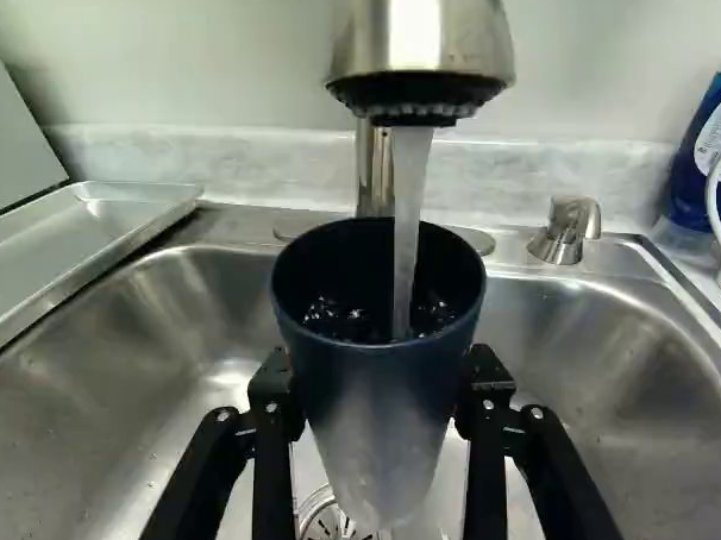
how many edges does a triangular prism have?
9 edges
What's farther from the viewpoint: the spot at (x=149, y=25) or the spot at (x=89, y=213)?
the spot at (x=89, y=213)
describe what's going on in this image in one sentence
A black two-fingered gripper holds a dark tapered cup under a running faucet over a metal sink.
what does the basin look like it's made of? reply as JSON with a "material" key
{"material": "stainless steel"}
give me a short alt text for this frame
Gripper holding a cup under running water
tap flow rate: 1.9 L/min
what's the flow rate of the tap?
The tap's flow rate is 1.9 L/min.
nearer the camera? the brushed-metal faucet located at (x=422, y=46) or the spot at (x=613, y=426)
The brushed-metal faucet located at (x=422, y=46) is in front.
